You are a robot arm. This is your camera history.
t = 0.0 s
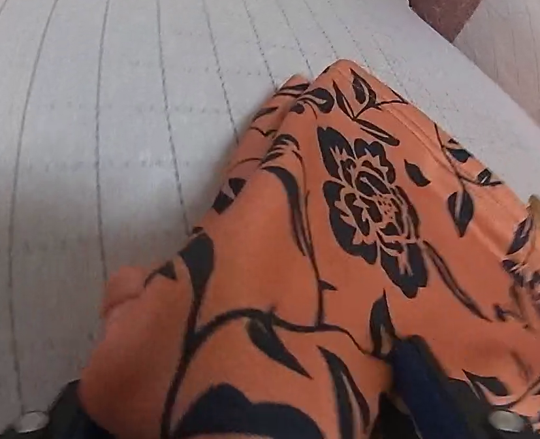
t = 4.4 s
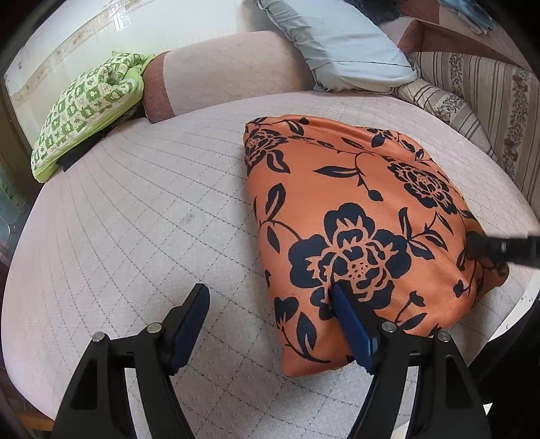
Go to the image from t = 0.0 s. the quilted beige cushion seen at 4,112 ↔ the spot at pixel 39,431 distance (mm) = 164
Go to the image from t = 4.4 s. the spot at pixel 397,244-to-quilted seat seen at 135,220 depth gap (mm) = 122
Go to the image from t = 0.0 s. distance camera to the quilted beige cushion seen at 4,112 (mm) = 167
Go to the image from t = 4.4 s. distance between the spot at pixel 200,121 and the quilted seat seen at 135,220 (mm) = 295
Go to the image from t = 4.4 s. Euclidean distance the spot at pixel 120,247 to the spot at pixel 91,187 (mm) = 243
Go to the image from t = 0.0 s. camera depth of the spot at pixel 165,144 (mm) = 196
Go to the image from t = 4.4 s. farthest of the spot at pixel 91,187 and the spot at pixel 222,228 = spot at pixel 91,187
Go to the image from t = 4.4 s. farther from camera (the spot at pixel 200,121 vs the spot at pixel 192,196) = spot at pixel 200,121
